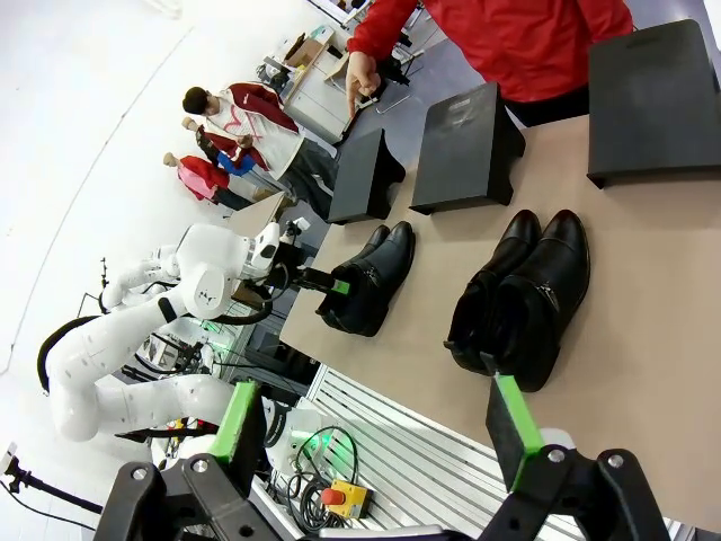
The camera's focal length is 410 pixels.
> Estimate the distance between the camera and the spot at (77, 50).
approximately 11.8 feet
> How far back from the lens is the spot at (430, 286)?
approximately 2.5 feet
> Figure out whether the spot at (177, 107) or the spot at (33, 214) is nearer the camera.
the spot at (33, 214)
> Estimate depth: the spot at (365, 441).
approximately 3.0 feet
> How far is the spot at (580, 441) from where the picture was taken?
approximately 1.3 feet
